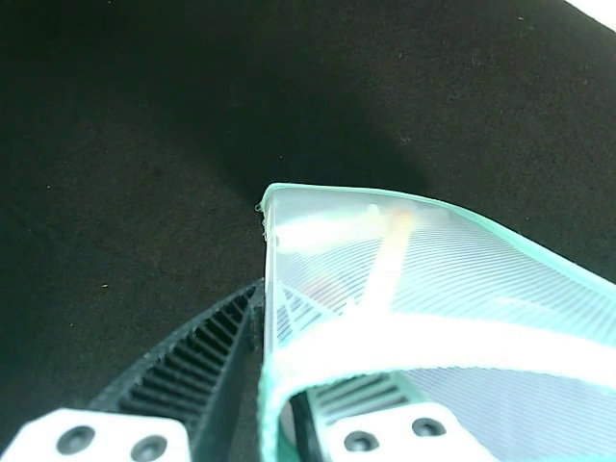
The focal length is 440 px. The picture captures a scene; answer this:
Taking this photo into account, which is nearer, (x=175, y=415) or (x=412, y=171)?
(x=175, y=415)

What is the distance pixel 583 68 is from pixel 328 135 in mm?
119

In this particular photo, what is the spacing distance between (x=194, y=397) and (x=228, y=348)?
0.67 inches

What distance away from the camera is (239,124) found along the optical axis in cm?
18.9

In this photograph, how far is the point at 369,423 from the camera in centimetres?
7.6

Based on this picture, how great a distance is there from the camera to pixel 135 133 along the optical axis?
187 mm

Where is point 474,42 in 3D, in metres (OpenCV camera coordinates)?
(0.076, -0.079, 0.190)

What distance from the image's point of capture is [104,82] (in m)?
0.181

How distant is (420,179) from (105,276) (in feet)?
0.497

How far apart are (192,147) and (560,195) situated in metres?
0.174

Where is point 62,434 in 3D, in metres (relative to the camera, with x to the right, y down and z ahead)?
(-0.040, 0.036, 0.074)

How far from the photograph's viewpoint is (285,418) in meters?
0.092

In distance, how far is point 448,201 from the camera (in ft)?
0.673

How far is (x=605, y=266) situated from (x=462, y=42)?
13.4 cm

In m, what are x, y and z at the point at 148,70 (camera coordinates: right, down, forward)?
(-0.062, -0.063, 0.181)

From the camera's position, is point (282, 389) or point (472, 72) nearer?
point (282, 389)

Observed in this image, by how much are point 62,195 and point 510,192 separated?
203 mm

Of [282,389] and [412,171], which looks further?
[412,171]

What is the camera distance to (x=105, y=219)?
0.639 ft

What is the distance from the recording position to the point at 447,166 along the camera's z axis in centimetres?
20.2

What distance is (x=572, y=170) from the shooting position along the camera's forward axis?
8.18 inches
